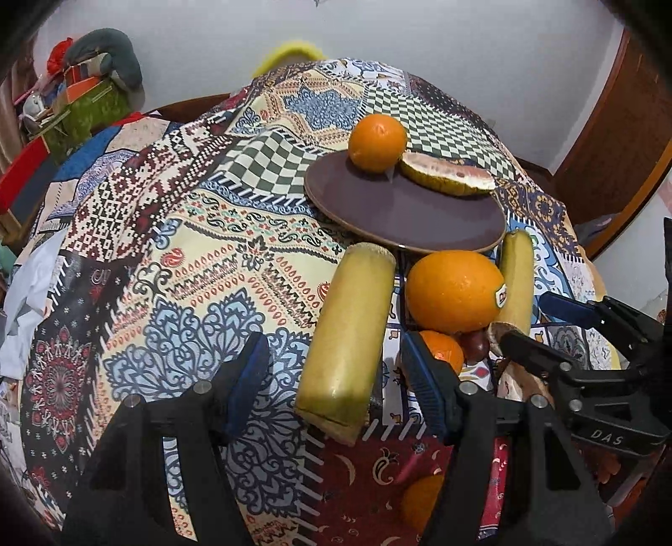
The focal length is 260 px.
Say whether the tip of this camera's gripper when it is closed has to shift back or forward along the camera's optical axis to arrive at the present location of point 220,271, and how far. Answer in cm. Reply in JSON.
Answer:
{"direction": "forward", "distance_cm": 2.6}

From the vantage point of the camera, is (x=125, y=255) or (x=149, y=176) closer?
(x=125, y=255)

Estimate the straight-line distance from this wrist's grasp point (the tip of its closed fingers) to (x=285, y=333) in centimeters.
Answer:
3.2

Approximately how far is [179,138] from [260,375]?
0.284m

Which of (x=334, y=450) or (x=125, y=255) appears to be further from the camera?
(x=125, y=255)

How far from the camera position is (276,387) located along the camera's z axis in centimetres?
12.5

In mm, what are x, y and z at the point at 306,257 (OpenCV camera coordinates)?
(-21, -9, 176)

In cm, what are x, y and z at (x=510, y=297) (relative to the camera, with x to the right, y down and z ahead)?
(11.7, 1.8, 14.5)

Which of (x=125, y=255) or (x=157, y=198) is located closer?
(x=125, y=255)

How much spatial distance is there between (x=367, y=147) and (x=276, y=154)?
0.093m

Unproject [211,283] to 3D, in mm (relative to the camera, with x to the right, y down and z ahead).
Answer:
(-79, 8, 151)

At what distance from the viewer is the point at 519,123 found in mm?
1250

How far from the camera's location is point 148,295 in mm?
130

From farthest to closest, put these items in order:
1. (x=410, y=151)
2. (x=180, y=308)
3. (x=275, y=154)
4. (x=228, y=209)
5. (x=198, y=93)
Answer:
(x=198, y=93)
(x=410, y=151)
(x=275, y=154)
(x=228, y=209)
(x=180, y=308)

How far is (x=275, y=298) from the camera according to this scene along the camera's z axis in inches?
6.11

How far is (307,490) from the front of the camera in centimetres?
9.2

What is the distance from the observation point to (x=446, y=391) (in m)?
0.073

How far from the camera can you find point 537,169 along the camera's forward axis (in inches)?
62.31

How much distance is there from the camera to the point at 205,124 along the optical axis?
0.820 feet

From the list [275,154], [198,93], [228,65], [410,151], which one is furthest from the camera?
[198,93]

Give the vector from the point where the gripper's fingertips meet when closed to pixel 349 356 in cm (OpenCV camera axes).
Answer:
(0.6, 0.6, -1.3)

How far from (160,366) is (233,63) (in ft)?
4.675

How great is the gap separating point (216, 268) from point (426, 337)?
0.135 m

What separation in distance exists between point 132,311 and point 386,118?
0.276 metres

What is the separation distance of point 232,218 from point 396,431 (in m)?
0.182

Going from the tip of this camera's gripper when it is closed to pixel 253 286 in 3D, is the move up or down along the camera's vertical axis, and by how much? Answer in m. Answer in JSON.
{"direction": "up", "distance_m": 0.025}

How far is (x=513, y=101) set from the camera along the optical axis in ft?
3.654
